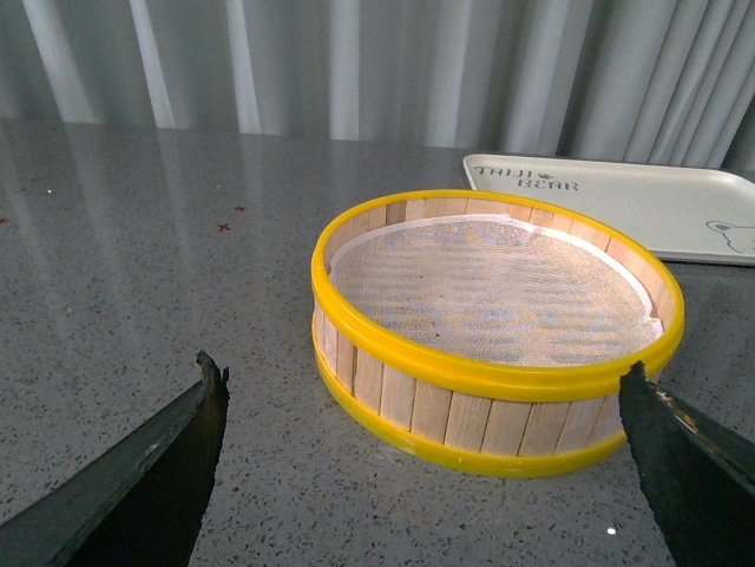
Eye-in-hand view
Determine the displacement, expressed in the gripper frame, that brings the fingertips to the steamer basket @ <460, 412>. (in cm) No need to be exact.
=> right: 3 / down: 9 / forward: 8
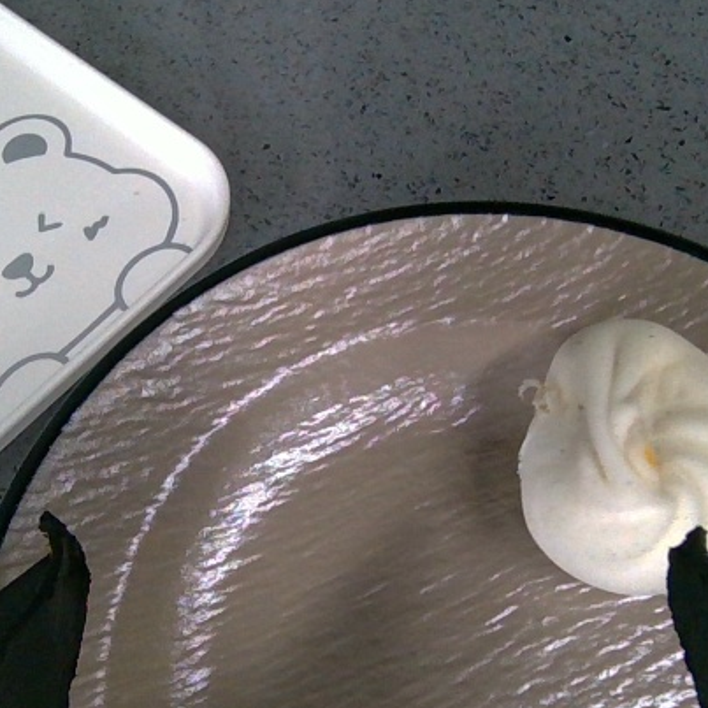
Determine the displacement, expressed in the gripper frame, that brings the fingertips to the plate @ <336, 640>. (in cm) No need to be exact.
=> left: 0 / down: 5 / forward: 4
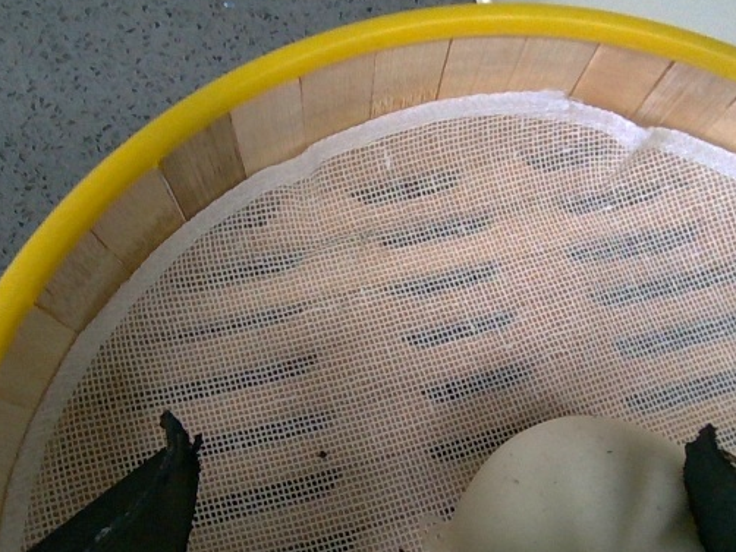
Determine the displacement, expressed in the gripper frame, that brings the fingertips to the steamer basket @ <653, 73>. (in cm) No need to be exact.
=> right: 5 / up: 6 / forward: 7
